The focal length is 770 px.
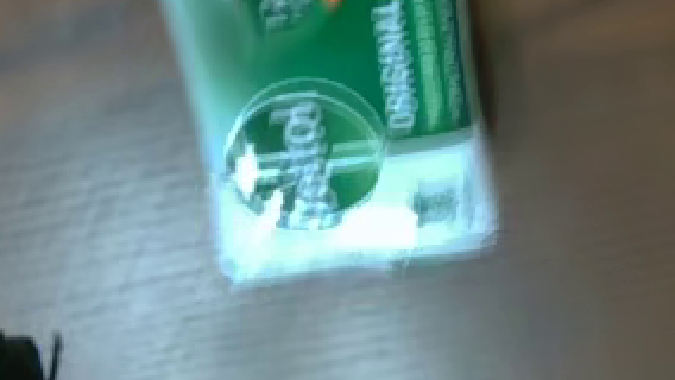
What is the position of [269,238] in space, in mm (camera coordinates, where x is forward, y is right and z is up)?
(147, -12, -9)

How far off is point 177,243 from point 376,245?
0.056 meters

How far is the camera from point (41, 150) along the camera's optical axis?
0.173 metres

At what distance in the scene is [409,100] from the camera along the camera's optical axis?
13.2cm

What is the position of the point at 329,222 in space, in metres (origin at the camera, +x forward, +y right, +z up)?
(0.144, -0.001, -0.006)

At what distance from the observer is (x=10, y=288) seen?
188 mm

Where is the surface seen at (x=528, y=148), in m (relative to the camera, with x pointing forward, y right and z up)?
(0.168, 0.043, 0.009)

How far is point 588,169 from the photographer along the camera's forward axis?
0.557 ft

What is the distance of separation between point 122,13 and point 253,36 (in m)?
0.044

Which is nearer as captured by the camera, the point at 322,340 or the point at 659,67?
the point at 659,67

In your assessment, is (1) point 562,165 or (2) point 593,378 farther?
(2) point 593,378

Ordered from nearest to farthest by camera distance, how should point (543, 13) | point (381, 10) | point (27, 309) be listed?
1. point (381, 10)
2. point (543, 13)
3. point (27, 309)

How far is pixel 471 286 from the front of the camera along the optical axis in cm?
18.4

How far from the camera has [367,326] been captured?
0.189m

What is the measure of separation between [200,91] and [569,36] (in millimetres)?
77

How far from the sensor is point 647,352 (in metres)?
0.190

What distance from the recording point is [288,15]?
12.7 cm

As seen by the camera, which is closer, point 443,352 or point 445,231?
point 445,231

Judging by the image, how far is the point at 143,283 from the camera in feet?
0.611

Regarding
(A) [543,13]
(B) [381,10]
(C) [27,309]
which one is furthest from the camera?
(C) [27,309]

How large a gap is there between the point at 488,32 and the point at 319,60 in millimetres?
45

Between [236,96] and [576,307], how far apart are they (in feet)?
0.334

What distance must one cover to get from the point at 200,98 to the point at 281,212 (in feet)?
0.083
